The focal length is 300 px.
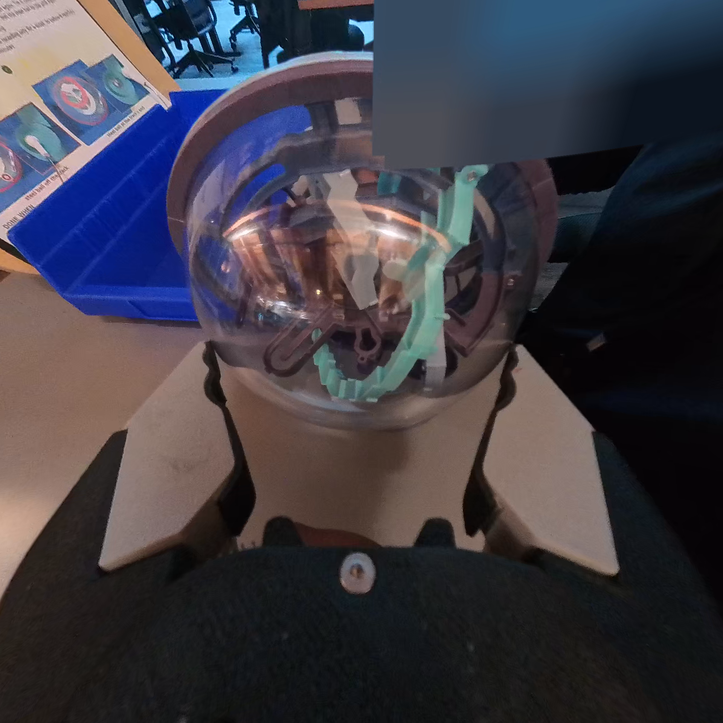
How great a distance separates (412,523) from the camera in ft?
0.639

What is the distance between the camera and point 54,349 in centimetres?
30.1

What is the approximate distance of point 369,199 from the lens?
90mm

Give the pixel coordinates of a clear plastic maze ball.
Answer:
(352, 274)

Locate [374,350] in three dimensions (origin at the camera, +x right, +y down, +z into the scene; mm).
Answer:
(4, -4, 101)

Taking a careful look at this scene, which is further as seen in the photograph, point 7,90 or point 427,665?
point 7,90

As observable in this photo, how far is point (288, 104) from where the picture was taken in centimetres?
8.4

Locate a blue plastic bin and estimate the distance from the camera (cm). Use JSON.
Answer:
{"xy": [117, 242], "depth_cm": 30.7}

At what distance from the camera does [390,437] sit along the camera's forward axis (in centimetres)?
22.6

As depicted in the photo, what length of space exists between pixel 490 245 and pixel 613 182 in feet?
1.117

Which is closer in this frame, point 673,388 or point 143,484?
point 143,484

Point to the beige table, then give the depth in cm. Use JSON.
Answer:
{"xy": [47, 371], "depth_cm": 28.5}

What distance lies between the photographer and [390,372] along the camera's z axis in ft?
0.324

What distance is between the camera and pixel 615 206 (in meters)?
0.269

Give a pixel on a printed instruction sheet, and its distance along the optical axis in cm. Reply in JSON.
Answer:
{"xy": [58, 97], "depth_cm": 31.7}

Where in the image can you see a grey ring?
[187,156]

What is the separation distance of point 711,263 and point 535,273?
184 mm

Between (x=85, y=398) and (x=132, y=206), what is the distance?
0.204 m

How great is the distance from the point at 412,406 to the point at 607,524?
6.5 cm

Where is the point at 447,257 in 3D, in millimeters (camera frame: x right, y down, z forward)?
(26, -31, 92)

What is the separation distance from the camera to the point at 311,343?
4.06 inches

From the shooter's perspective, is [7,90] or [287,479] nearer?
[287,479]
